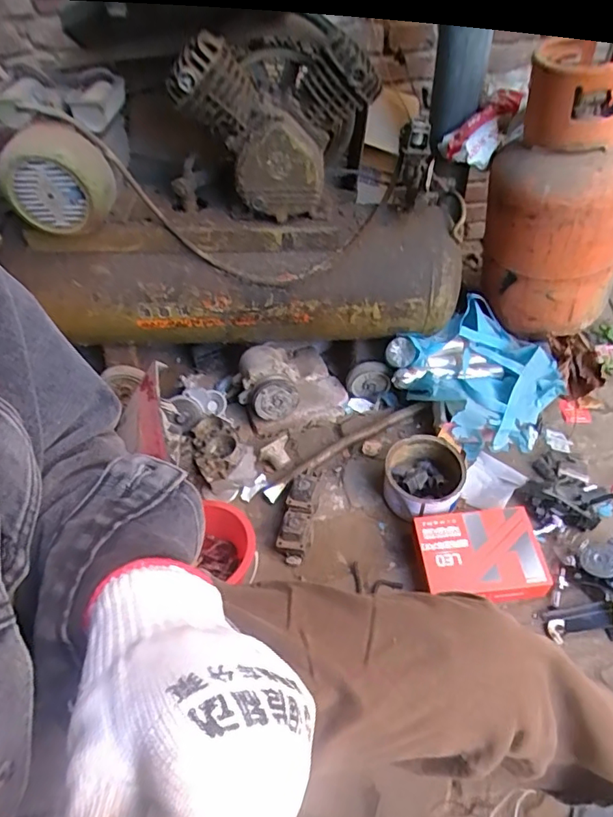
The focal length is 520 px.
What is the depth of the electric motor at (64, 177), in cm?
84.5
